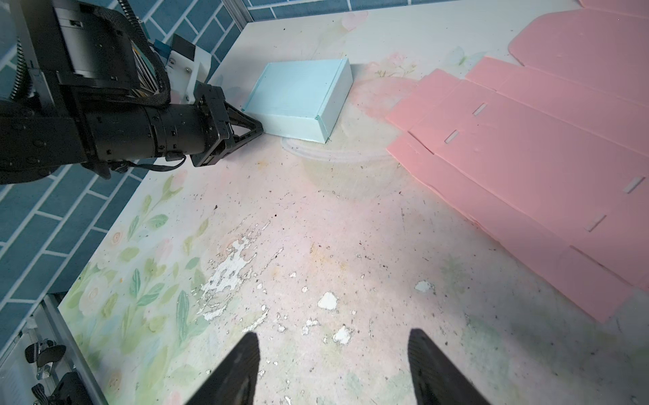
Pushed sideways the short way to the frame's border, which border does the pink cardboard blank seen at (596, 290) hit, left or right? Right
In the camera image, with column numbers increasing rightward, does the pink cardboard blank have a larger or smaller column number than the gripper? Larger
